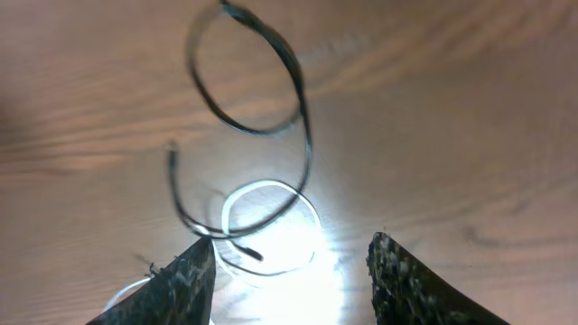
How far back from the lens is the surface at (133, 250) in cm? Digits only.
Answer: 35.5
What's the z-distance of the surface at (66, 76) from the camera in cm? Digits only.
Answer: 31.8
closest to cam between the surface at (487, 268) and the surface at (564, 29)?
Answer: surface at (564, 29)
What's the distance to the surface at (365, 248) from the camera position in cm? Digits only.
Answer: 33.8
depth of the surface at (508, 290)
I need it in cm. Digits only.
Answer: 33.8
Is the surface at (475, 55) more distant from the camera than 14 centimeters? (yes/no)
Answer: yes
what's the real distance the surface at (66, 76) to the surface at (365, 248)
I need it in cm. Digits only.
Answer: 38.5
